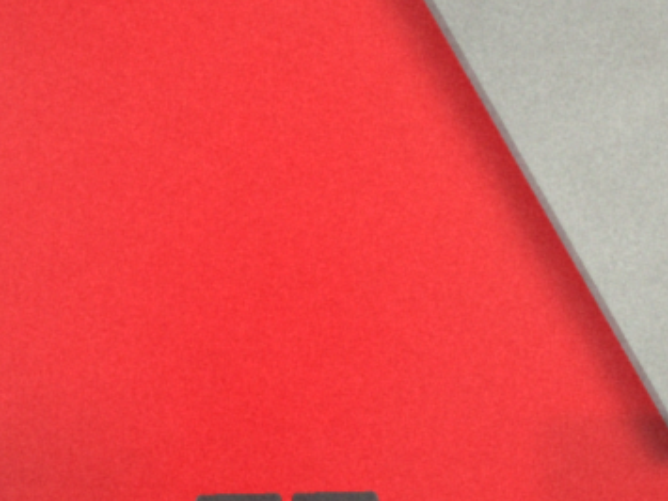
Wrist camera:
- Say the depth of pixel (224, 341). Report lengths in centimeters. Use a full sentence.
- The range from the camera to pixel (224, 341) is 11.7 cm.
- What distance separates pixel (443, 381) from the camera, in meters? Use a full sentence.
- From the lens, pixel (443, 381) is about 0.121 m away.
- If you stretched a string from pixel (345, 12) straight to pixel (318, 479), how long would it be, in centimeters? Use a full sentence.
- From pixel (345, 12) to pixel (318, 479) it is 6.9 cm.
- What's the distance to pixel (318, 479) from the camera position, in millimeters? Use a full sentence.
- The estimated depth of pixel (318, 479) from the camera is 123 mm.
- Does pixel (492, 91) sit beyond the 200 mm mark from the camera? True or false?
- false
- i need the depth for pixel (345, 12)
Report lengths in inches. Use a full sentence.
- Pixel (345, 12) appears at a camera distance of 4.3 in.
